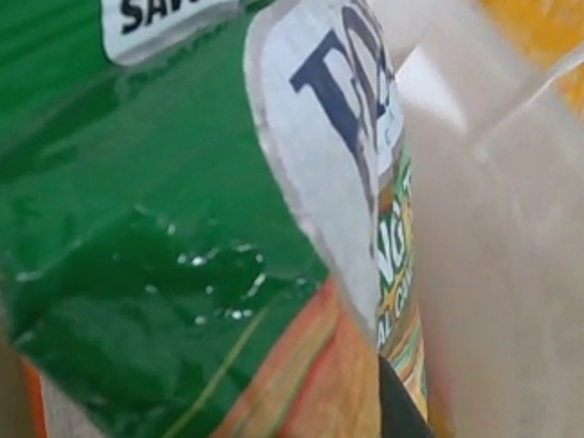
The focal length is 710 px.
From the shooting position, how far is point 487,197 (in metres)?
0.253

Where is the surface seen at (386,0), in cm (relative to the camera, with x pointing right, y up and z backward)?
(3.0, 6.8, -21.4)

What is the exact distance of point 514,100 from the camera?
0.215 metres

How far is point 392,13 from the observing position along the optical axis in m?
0.216

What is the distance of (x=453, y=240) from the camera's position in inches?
11.06

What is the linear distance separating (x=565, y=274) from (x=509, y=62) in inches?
2.95

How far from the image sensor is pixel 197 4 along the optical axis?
0.262 ft

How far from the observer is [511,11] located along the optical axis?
504mm

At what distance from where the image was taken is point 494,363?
0.923 ft

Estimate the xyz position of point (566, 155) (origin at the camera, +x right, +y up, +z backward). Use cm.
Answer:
(8.4, 1.9, -21.2)

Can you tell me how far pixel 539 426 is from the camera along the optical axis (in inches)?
9.79

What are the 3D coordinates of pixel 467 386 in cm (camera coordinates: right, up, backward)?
(7.4, -7.0, -30.2)

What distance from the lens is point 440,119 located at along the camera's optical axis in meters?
0.252
